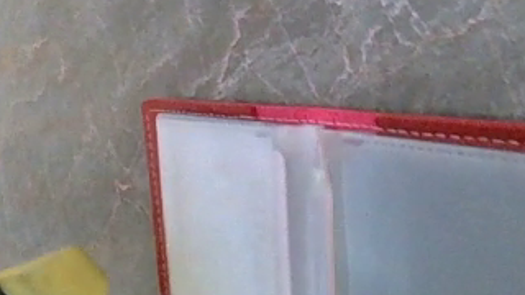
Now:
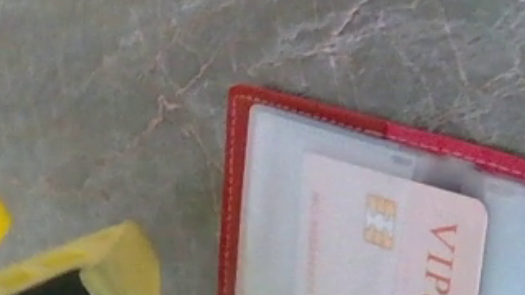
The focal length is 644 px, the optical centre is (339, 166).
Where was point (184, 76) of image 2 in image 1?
[128, 156]
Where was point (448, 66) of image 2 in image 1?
[301, 83]
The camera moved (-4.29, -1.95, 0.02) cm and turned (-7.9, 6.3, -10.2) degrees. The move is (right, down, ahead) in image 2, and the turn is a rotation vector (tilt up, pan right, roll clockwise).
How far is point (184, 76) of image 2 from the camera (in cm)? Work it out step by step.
Same point in image 1: (128, 156)
Lens distortion: small
Corrected for the turn = (128, 156) rotated by (7.9, -6.3, 10.2) degrees = (56, 18)
Shift in x = 56 − 184 = -128 px
Pixels from centre = 56 − 339 = -283 px
Depth = (focal length × move right − pixels from centre × move ahead) ÷ shift = (644 × (-4.29) − (-283) × 0.02) ÷ (-128) = (-2762.76 − (-5.66)) ÷ (-128) = -2757.1 ÷ (-128) = 21.5 cm
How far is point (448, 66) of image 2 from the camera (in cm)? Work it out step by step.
Same point in image 1: (301, 83)
Lens distortion: small
Corrected for the turn = (301, 83) rotated by (7.9, -6.3, 10.2) degrees = (251, -23)
Shift in x = 251 − 448 = -197 px
Pixels from centre = 251 − 339 = -88 px
Depth = (focal length × move right − pixels from centre × move ahead) ÷ shift = (644 × (-4.29) − (-88) × 0.02) ÷ (-197) = (-2762.76 − (-1.76)) ÷ (-197) = -2761 ÷ (-197) = 14.0 cm
